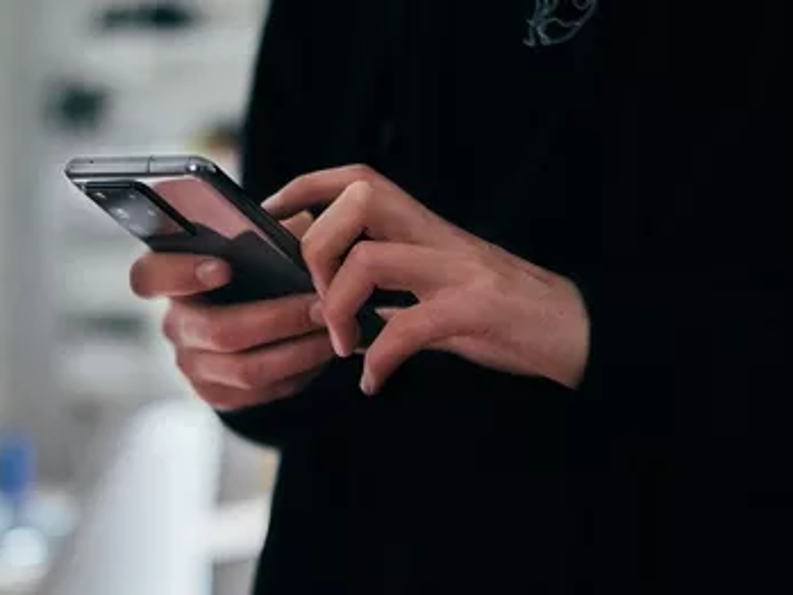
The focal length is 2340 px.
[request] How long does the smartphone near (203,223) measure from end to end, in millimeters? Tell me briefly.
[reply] Roughly 158 millimeters at its longest.
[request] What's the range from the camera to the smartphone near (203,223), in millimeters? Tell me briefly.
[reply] About 1080 millimeters from the camera.
